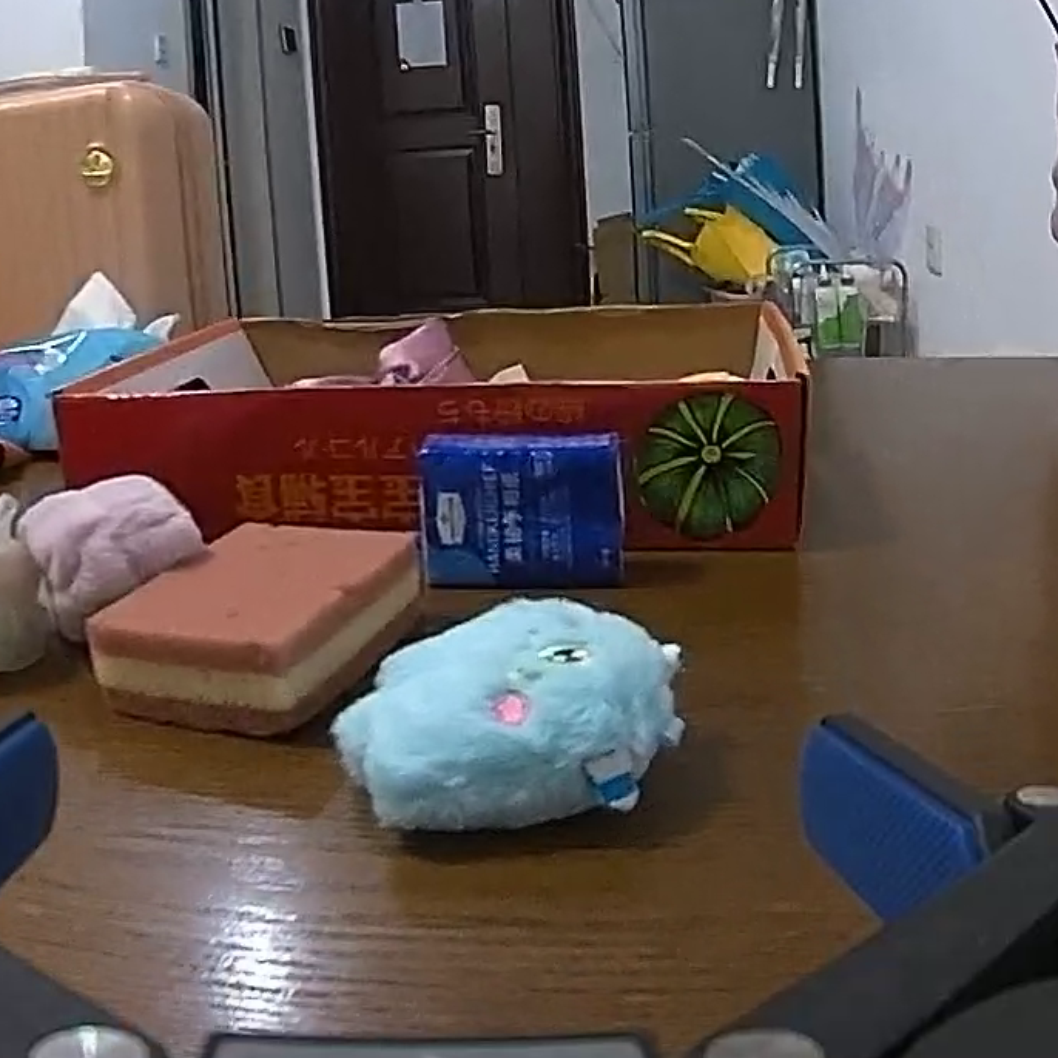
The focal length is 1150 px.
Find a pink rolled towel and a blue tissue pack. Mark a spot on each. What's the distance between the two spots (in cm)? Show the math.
Pink rolled towel: pixel (116, 542), depth: about 36.9 cm
Blue tissue pack: pixel (525, 508), depth: about 41.7 cm
Gap across the image: about 13.8 cm
Depth gap = 41.7 - 36.9 = 4.8 cm
Distance = sqrt(gap across the image^2 + depth gap^2) = sqrt(13.8^2 + 4.8^2) = 14.6 cm
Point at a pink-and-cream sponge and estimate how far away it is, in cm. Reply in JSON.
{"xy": [262, 631], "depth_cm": 32.0}
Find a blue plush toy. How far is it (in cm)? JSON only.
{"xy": [514, 714], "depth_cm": 26.0}
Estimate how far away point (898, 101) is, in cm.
212.9
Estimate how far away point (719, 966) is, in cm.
21.2
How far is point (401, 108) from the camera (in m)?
4.88
